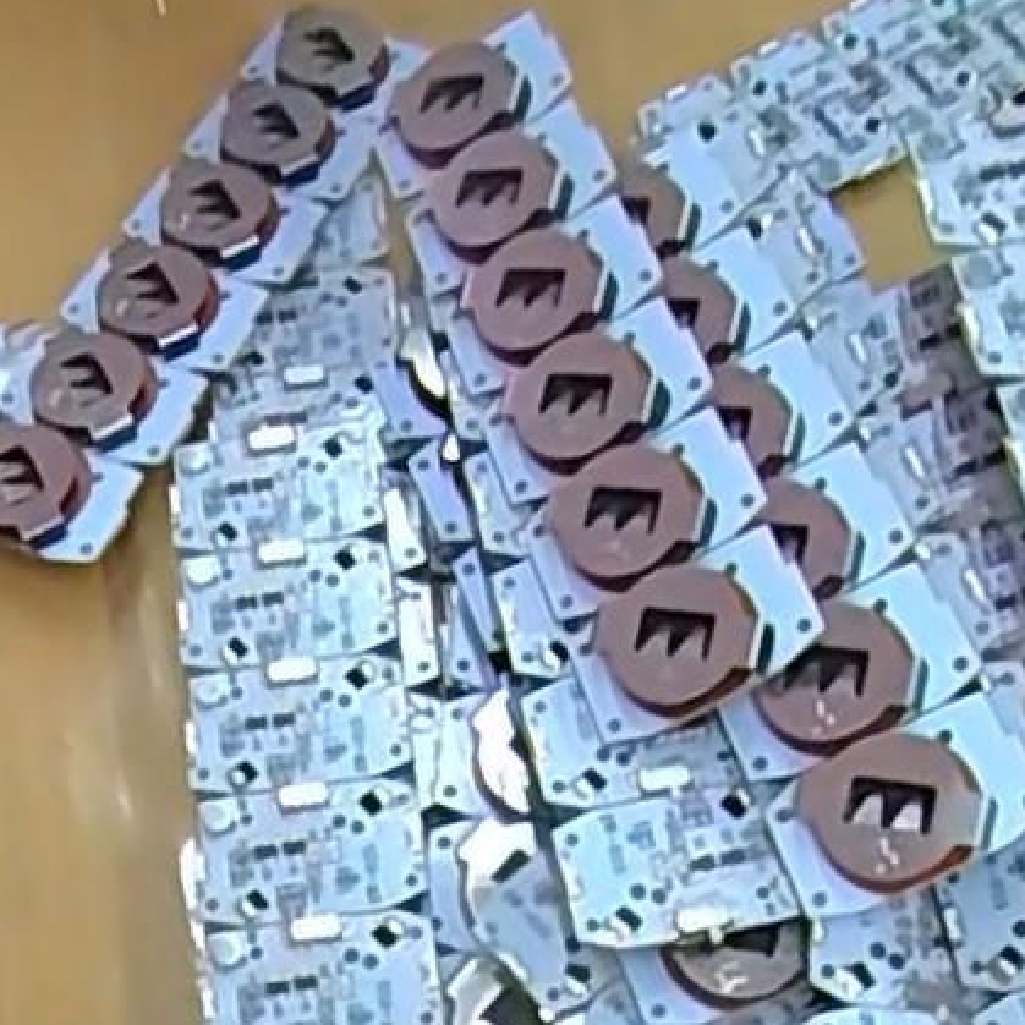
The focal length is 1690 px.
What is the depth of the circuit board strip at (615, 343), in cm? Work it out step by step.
Opposite edges: (430, 56), (726, 704)
Actual size ~ 9.3 cm
Apparent size = sqrt((726 - 430)**2 + (704 - 56)**2) = 712 px
Depth = focal length * actual size / apparent size = 1690 * 9.3 / 712 = 22.1 cm
